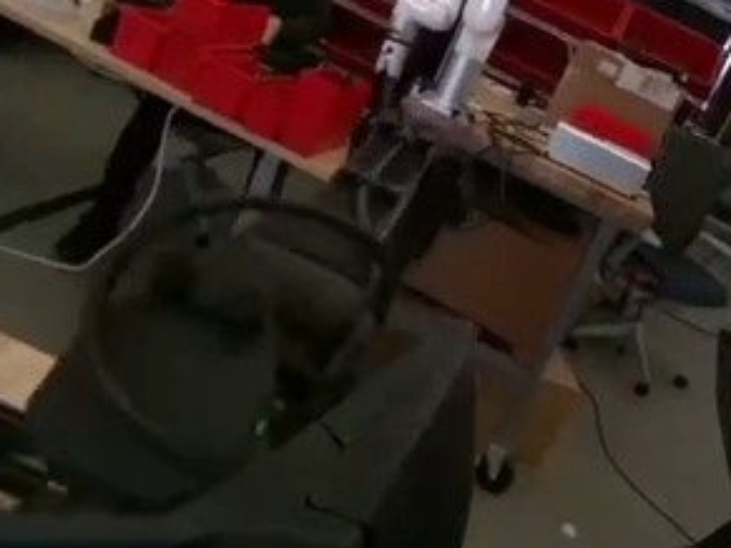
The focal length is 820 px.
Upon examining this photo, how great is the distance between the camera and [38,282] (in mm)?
2707

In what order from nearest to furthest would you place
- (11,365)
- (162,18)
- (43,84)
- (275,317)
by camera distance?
(275,317) → (11,365) → (162,18) → (43,84)

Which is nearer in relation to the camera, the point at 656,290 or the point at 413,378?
the point at 413,378

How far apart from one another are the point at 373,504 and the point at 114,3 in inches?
98.47

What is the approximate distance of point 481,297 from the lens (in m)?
2.493

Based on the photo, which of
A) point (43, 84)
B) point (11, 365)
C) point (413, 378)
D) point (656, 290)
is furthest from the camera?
point (43, 84)

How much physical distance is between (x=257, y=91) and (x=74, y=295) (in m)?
0.958

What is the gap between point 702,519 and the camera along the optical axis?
9.186ft

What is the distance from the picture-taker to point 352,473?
0.068 m

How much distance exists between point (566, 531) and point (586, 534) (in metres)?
0.077

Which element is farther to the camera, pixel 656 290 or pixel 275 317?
pixel 656 290

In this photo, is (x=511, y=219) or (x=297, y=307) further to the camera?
(x=511, y=219)

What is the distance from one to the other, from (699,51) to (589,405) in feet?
6.483

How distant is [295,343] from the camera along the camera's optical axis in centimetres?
25.9

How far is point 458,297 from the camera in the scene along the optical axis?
2.509 metres

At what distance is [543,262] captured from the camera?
95.41 inches

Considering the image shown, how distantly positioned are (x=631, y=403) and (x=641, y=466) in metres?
0.502

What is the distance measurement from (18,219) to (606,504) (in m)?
2.203

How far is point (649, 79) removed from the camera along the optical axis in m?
2.680

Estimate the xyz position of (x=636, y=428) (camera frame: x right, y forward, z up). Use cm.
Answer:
(111.1, 323.0, -63.9)

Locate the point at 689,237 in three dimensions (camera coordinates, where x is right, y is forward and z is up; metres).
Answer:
(1.407, 3.354, 0.154)

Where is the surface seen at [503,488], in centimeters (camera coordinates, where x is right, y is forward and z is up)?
(44.2, 257.7, -67.9)

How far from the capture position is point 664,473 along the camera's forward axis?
300.1 cm
